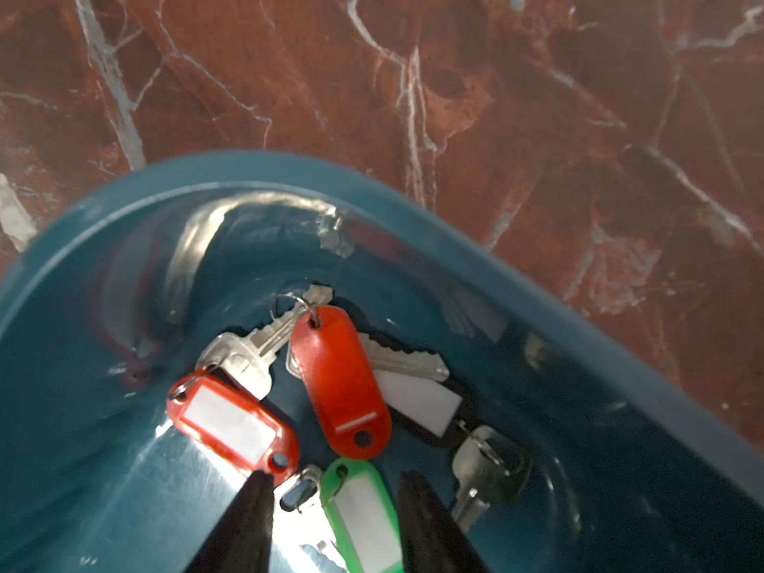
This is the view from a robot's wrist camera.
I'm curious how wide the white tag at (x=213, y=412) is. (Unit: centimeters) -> I'd estimate 1.3 cm.
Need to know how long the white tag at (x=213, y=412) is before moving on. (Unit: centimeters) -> 3.0 cm or so.
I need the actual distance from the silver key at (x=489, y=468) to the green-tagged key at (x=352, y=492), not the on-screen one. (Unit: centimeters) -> It's about 4.6 cm.
